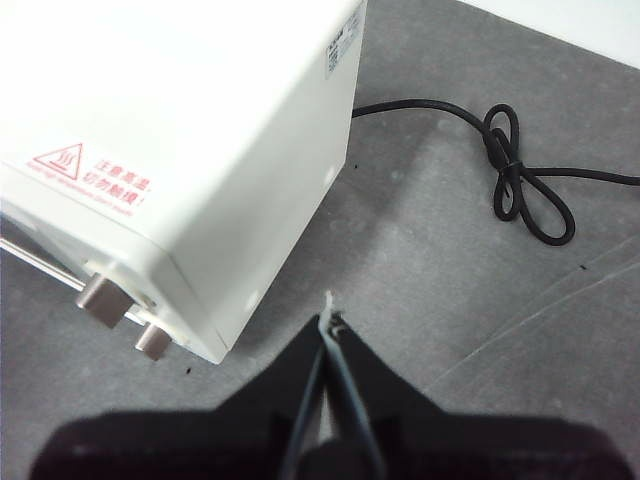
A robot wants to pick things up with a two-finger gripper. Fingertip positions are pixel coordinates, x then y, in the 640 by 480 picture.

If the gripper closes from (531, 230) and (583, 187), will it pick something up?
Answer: No

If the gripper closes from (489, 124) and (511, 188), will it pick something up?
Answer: No

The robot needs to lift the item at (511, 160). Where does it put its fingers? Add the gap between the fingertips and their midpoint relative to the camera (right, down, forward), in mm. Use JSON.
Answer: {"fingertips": [[468, 171], [530, 147]], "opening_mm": 74, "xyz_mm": [168, -77, 441]}

